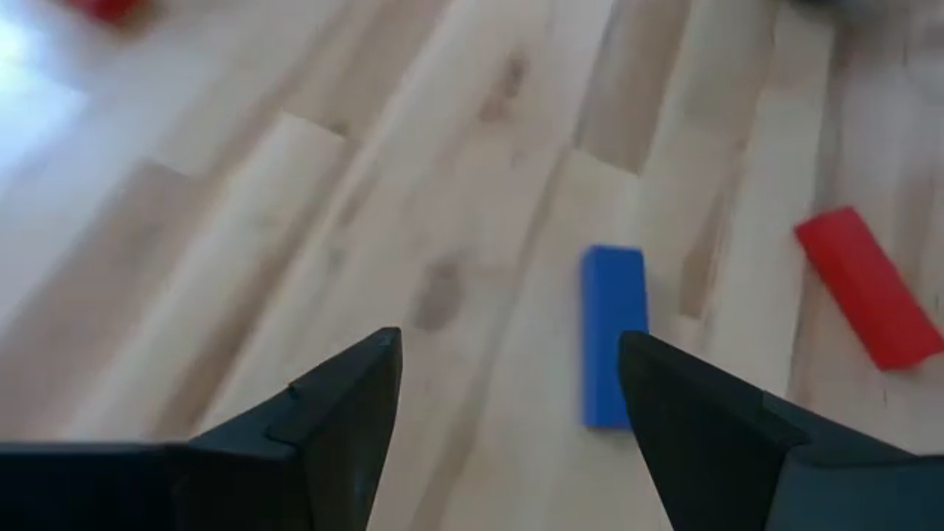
Q1. Along the direction of approach, how far does the blue block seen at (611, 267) lie ahead of the tips?
A1. roughly 101 mm

Q2. Tell me the along-axis distance from the gripper's tips to the red bar seen at (896, 331).
A2. roughly 95 mm

Q3. Is the red bar seen at (896, 331) right of the gripper or left of it?
A3. right

Q4. How far to the left or right of where the gripper is pointing is the blue block?
A4. 49 mm right

